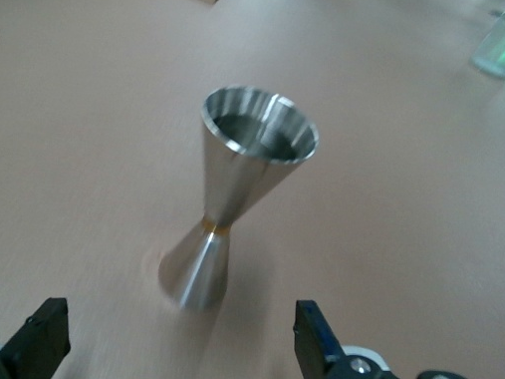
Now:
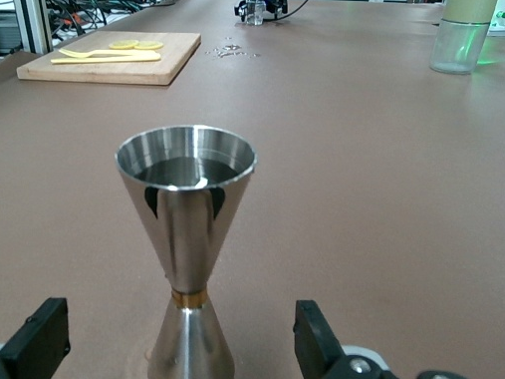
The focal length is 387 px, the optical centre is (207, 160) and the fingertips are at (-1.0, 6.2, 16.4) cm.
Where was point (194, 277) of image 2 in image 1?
[226, 216]
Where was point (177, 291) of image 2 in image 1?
[208, 220]
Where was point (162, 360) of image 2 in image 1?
[175, 265]
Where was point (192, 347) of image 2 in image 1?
[204, 264]
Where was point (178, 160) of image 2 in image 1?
[250, 120]
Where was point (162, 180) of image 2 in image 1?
[230, 130]
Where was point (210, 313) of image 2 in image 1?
[226, 244]
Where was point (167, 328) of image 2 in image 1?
[188, 243]
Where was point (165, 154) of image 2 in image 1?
[240, 110]
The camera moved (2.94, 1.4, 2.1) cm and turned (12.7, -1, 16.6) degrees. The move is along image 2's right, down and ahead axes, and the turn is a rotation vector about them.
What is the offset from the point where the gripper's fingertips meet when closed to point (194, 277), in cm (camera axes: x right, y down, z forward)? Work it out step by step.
In image 1: (226, 216)
Lens distortion: small
Without the rotation = (226, 216) rotated by (-12.7, 1, -16.6) degrees = (263, 297)
Parallax in x = 263 - 194 = 69 px
Pixels from centre = 263 - 207 = 56 px
Depth = (focal length × move right - pixels from centre × move ahead) / parallax = (387 × 2.94 - 56 × 2.1) / 69 = (1137.78 - 117.6) / 69 = 1020.18 / 69 = 14.8 cm
Right of the camera = (x - centre x) × depth / focal length = (194 - 207) × 14.8 / 387 = -0.5 cm
Down from the camera = (y - centre y) × depth / focal length = (277 - 160) × 14.8 / 387 = 4.5 cm
From the fingertips = (right, down, depth) - fingertips = (-0.5, 4.5, 14.8) - (-1.0, 6.2, 16.4) = (0.5, -1.7, -1.6) cm
Would the fingertips close on that exact spot? no
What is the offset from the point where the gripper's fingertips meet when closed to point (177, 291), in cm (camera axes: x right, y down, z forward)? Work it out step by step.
In image 1: (208, 220)
Lens distortion: small
Without the rotation = (208, 220) rotated by (-12.7, 1, -16.6) degrees = (246, 307)
Parallax in x = 246 - 177 = 69 px
Pixels from centre = 246 - 207 = 39 px
Depth = (focal length × move right - pixels from centre × move ahead) / parallax = (387 × 2.94 - 39 × 2.1) / 69 = (1137.78 - 81.9) / 69 = 1055.88 / 69 = 15.3 cm
Right of the camera = (x - centre x) × depth / focal length = (177 - 207) × 15.3 / 387 = -1.2 cm
Down from the camera = (y - centre y) × depth / focal length = (291 - 160) × 15.3 / 387 = 5.2 cm
From the fingertips = (right, down, depth) - fingertips = (-1.2, 5.2, 15.3) - (-1.0, 6.2, 16.4) = (-0.2, -1.0, -1.1) cm
Would the fingertips close on that exact spot? maybe
